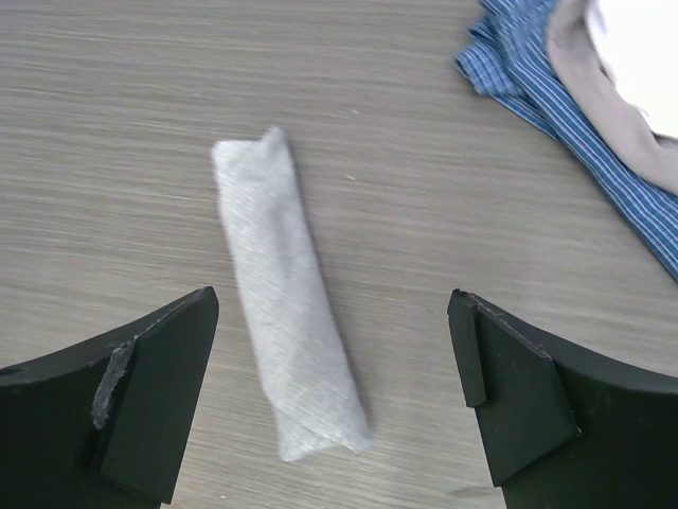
The left-right offset of the light grey fabric napkin near (650, 156) with respect to the end effector is 22.8 centimeters to the right.
Measured at the fingertips, my distance to the cloth near (307, 381) is 14.1 centimeters.
Only counting the approach direction, the light grey fabric napkin near (650, 156) is forward of the fingertip plane by 16.5 centimeters.
